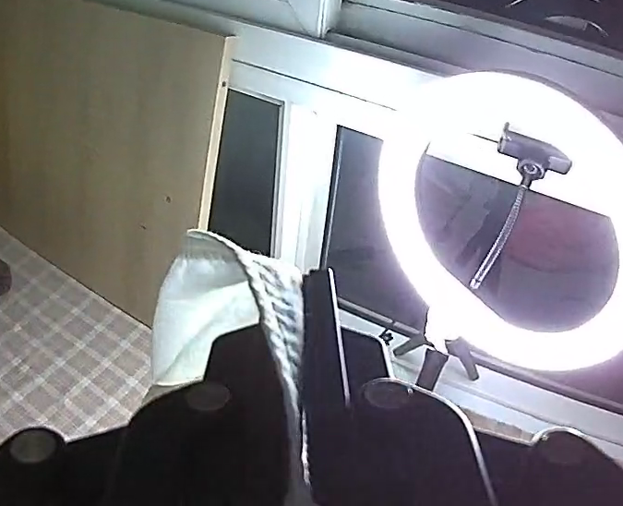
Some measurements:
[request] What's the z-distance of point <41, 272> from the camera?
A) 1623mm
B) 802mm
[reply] B
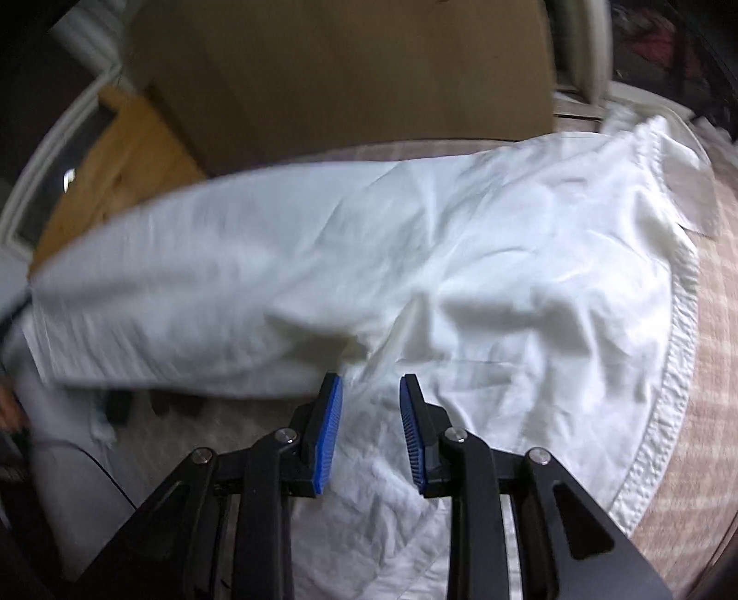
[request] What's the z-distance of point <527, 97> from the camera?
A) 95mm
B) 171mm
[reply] B
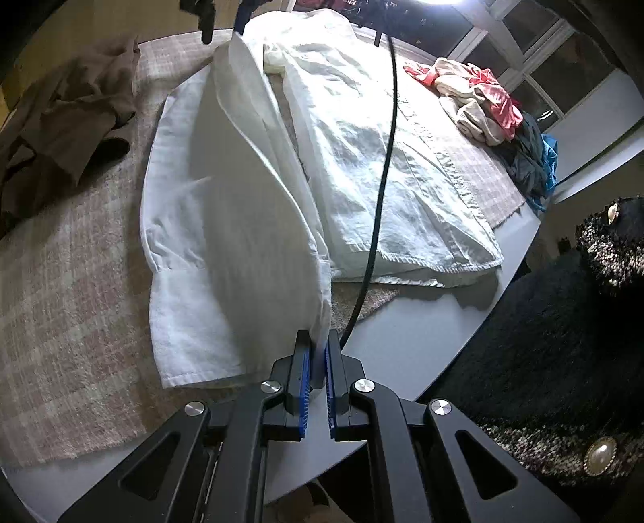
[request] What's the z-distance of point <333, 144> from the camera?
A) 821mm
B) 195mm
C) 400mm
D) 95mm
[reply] B
